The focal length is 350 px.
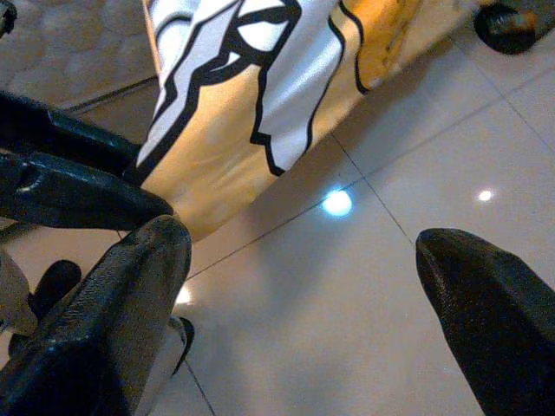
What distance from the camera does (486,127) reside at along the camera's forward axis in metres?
0.915

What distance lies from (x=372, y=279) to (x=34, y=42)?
683 millimetres

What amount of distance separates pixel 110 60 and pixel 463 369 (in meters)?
0.516

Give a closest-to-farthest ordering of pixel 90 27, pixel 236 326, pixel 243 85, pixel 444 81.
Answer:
pixel 243 85, pixel 90 27, pixel 236 326, pixel 444 81

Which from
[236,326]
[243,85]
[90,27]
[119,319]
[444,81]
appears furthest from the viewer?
[444,81]

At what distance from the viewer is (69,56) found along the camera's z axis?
42.6 centimetres

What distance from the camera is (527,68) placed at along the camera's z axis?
3.233 feet

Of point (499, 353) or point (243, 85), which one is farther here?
point (243, 85)

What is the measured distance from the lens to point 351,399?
0.674 meters

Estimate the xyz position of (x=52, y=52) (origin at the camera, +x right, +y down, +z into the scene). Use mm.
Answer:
(-262, -181, 409)

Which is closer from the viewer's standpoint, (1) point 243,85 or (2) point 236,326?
(1) point 243,85

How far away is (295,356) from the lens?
0.679m

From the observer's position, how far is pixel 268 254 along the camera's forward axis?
2.383ft

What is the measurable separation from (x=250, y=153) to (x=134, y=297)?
0.106 m

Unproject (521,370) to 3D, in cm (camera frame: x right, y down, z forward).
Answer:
(4.4, 2.9, 6.4)

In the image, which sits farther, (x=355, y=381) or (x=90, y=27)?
(x=355, y=381)

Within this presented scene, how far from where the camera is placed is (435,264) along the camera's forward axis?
0.091m

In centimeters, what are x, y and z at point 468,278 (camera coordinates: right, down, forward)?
(4.2, 1.6, 7.7)

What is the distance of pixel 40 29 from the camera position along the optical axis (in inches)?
15.05

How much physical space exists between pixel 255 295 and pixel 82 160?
1.893 feet

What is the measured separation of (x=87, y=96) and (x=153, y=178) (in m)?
0.438

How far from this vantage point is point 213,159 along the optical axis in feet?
0.505

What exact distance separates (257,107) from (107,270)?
4.09 inches
